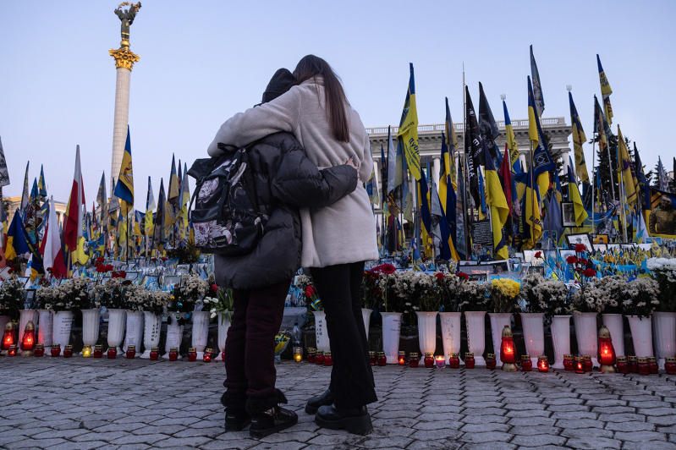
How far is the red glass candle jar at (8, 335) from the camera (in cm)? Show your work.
Endpoints: (11, 321), (6, 350)
Real size ~ 32.5 cm
Apparent size = sqrt((11 - 6)**2 + (350 - 321)**2) = 29 px
Focal length ~ 470 px
Depth = focal length * real size / apparent size = 470 * 32.5 / 29 = 526.7 cm
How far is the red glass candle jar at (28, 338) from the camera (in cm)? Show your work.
Endpoints: (28, 321), (27, 356)
Real size ~ 37.7 cm
Apparent size = sqrt((28 - 27)**2 + (356 - 321)**2) = 35 px
Depth = focal length * real size / apparent size = 470 * 37.7 / 35 = 506.3 cm
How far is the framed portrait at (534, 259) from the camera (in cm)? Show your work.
Endpoints: (524, 258), (545, 258)
Real size ~ 34.2 cm
Apparent size = 545 - 524 = 21 px
Depth = focal length * real size / apparent size = 470 * 34.2 / 21 = 765.4 cm
